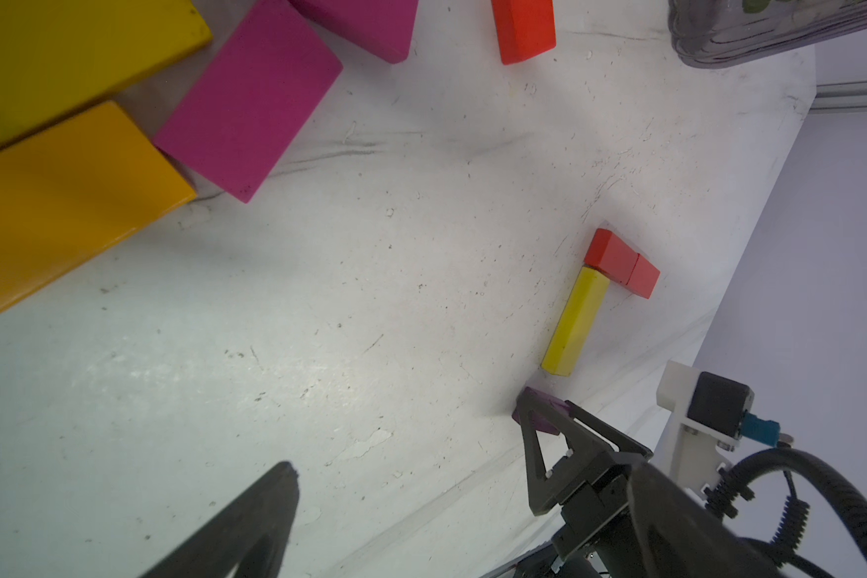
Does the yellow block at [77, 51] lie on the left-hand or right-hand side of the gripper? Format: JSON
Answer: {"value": "left"}
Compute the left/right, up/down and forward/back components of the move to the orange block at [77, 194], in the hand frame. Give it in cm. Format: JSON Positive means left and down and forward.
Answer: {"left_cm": 11.0, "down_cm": -6.9, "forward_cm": 3.3}
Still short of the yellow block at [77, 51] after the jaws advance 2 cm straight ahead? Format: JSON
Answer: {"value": true}
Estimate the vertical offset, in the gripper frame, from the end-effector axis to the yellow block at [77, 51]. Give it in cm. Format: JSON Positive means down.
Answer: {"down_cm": -10.1}
